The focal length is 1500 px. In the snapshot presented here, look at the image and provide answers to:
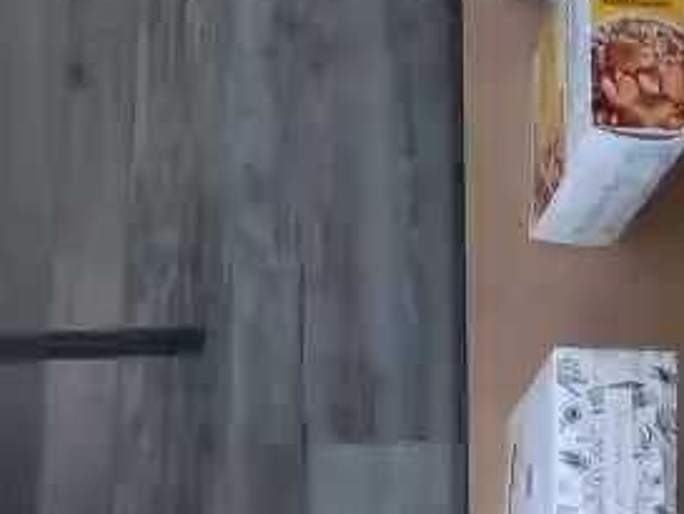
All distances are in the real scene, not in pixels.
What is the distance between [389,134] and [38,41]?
231 mm

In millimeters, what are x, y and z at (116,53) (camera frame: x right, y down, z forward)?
(-142, -129, 970)

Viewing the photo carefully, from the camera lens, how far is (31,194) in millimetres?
954

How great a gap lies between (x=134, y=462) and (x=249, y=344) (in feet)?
0.312

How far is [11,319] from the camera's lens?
93.7 cm

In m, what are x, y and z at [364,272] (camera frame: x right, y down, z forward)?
(0.014, 0.009, 0.927)

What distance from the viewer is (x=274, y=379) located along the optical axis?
0.919 meters

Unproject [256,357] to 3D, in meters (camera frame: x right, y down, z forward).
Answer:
(-0.051, 0.060, 0.922)

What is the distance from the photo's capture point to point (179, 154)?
3.127ft

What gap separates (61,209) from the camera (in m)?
0.950

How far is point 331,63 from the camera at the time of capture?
958 mm

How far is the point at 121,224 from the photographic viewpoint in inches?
37.25

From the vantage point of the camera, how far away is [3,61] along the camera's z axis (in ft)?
3.198

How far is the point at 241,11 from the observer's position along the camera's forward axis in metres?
0.971
